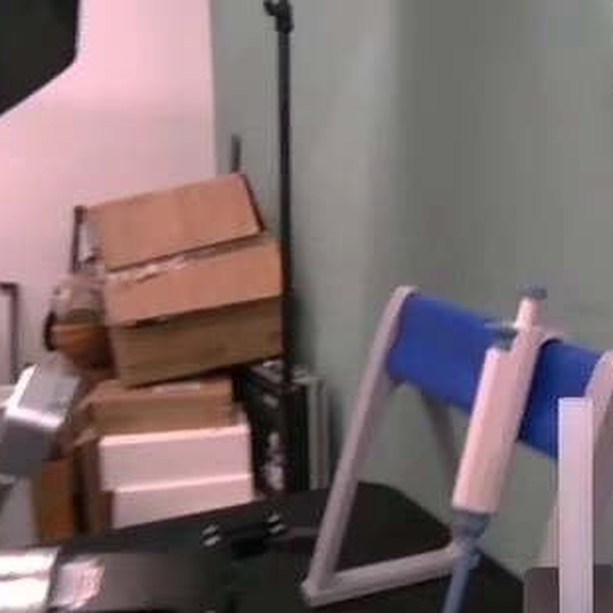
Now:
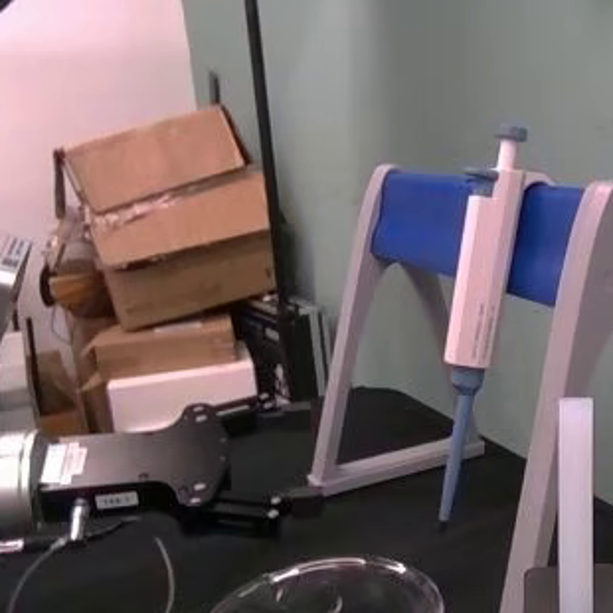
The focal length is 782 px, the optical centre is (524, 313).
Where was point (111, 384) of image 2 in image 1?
[105, 441]
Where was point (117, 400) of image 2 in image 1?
[109, 457]
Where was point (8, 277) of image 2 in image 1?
[53, 421]
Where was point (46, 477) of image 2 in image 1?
[59, 599]
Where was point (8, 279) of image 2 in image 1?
[55, 424]
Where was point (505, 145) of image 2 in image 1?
[526, 302]
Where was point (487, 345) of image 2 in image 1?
[495, 490]
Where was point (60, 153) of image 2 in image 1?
[81, 209]
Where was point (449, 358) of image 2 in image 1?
[459, 501]
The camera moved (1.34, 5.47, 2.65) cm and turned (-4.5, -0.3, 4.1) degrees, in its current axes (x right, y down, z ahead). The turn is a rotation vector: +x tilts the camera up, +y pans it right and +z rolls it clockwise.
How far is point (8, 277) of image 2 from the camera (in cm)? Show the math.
In image 1: (53, 421)
Lens distortion: small
Without the rotation = (53, 421) rotated by (4.5, 0.3, -4.1) degrees = (70, 392)
Disparity in y = 392 − 277 = 115 px
Pixels from centre = 392 − 313 = 79 px
Depth = (focal length × move down − pixels from centre × move ahead) / disparity = (782 × 5.47 − 79 × 2.65) / 115 = (4277.54 − 209.35) / 115 = 4068.19 / 115 = 35.4 cm
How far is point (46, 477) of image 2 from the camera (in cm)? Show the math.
In image 1: (59, 599)
Lens distortion: small
Without the rotation = (59, 599) rotated by (4.5, 0.3, -4.1) degrees = (96, 562)
Disparity in y = 562 − 477 = 85 px
Pixels from centre = 562 − 313 = 249 px
Depth = (focal length × move down − pixels from centre × move ahead) / disparity = (782 × 5.47 − 249 × 2.65) / 85 = (4277.54 − 659.85) / 85 = 3617.69 / 85 = 42.6 cm
